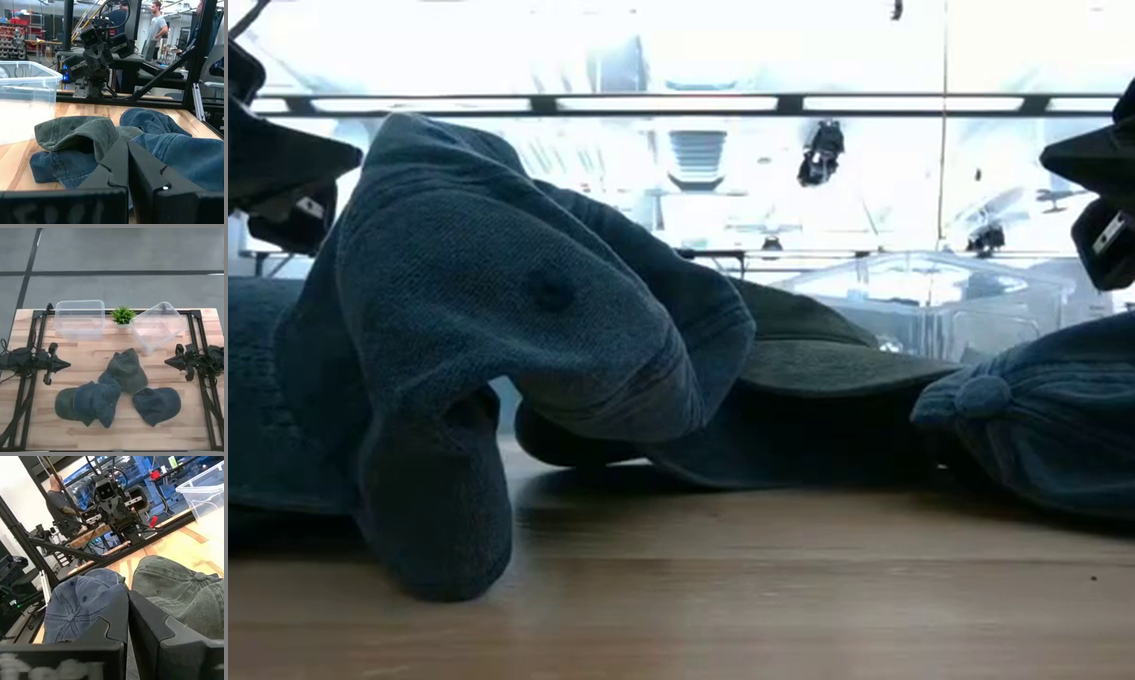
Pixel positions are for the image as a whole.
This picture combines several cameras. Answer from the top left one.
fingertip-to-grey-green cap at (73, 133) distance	21.5 centimeters
